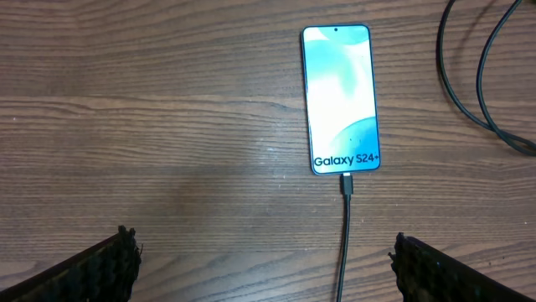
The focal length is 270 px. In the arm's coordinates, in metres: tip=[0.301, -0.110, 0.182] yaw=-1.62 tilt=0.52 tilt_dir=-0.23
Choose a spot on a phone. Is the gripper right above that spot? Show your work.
Phone: pixel (336, 44)
Going straight down, the gripper lands at: (247, 193)
Offset right in the picture ≈ 0.091 m
Offset up in the picture ≈ 0.160 m
Picture right, in the arm's axes = (cos(yaw), sin(yaw)) = (cos(-1.62), sin(-1.62)) = (-0.049, -0.999)
Picture up, in the arm's axes = (-sin(yaw), cos(yaw)) = (0.999, -0.049)
Move = offset right · picture right + offset up · picture up = 0.091 · (-0.049, -0.999) + 0.160 · (0.999, -0.049) = (0.155, -0.099) m
New position = tip + move = (0.301, -0.110) + (0.155, -0.099) = (0.456, -0.209) m
Length of the move = √(0.155² + (-0.099)²) = 0.184 m
Lined up (within 0.02 m)? 0.184 ≥ 0.02, so no
